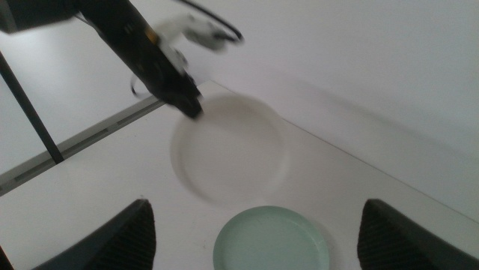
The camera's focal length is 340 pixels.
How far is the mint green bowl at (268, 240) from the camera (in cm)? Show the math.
Real span ≈ 17.6 cm
Edge pixels: (217, 238), (322, 238)
Apparent span = 322 - 217 = 105 px
Depth = focal length × real span / apparent span = 340 × 17.6 / 105 = 57.0 cm
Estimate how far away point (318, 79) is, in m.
0.675
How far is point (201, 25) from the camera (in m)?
0.434
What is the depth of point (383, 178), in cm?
66.8
